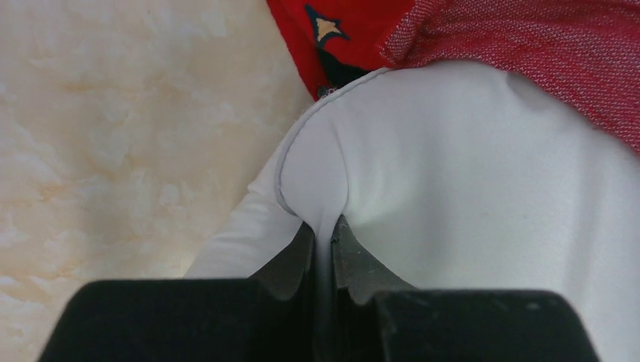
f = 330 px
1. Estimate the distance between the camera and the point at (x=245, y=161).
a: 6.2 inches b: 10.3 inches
b
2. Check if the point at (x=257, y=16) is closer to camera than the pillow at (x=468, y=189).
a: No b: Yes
a
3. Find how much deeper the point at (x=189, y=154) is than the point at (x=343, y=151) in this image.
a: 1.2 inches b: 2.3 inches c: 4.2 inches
c
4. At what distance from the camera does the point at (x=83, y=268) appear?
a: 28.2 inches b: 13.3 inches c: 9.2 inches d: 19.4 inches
c
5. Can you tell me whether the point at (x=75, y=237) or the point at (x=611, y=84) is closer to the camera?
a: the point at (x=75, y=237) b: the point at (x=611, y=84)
b
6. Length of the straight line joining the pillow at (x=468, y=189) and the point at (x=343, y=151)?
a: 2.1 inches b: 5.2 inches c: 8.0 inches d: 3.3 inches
a
